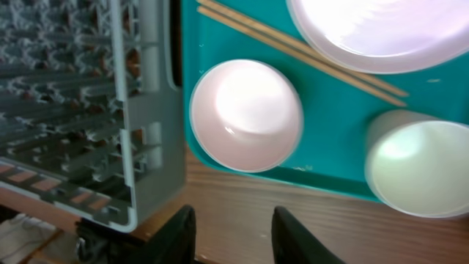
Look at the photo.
Input: fingertips—the teal tray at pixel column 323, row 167 distance?
Output: 21 centimetres
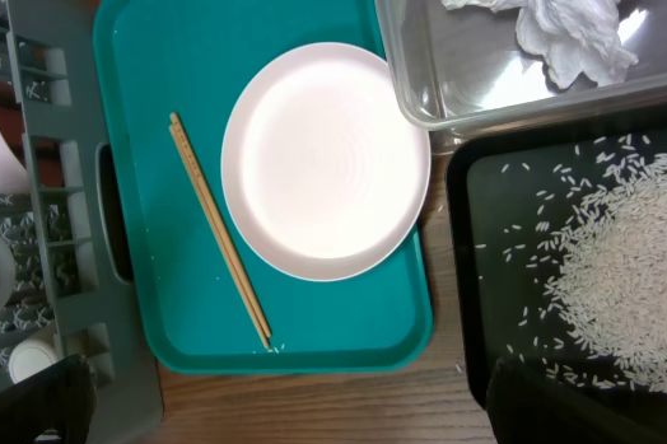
Input: fingertips—the teal tray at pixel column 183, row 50 distance?
Output: 39 centimetres
